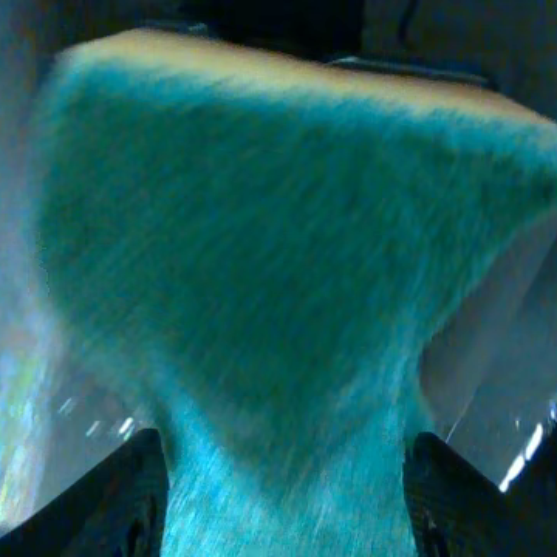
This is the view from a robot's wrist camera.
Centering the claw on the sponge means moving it 0.1 centimeters to the right and 5.4 centimeters up.
